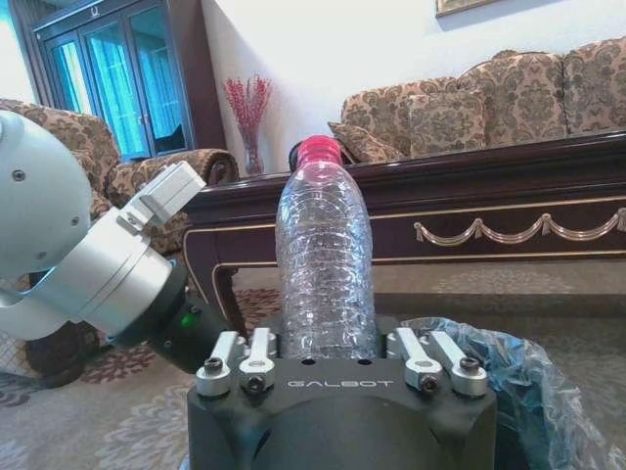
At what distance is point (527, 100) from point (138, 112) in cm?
285.4

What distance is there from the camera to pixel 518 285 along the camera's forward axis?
1.389 m

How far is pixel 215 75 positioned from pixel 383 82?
1.452m

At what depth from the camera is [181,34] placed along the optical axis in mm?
2913

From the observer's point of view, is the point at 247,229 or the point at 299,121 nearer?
the point at 247,229

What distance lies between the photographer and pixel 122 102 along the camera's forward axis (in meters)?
3.248

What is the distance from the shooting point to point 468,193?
0.710 m

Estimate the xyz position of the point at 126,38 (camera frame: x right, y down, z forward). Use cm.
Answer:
(-144.2, -158.3, 302.3)

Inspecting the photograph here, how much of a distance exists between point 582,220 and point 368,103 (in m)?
2.043

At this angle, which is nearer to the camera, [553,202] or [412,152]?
[553,202]

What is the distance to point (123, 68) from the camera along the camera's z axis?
3.150 m

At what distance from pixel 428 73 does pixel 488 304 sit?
1894 mm

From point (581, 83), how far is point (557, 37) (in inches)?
17.77

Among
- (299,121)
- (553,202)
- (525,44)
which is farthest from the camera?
(299,121)

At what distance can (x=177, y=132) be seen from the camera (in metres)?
3.123

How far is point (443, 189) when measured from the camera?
0.724m

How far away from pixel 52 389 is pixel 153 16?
2.818m

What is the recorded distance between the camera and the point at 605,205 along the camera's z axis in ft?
2.072

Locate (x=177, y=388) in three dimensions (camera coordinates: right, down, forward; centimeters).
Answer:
(-35.1, 40.5, 102.6)

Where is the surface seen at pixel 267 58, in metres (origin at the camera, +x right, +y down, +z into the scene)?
(-0.321, -1.421, 3.025)

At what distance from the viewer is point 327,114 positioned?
9.623 feet

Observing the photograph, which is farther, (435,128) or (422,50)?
(422,50)

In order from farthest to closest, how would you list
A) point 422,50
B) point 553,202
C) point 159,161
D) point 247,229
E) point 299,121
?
point 299,121 > point 422,50 > point 159,161 > point 247,229 > point 553,202
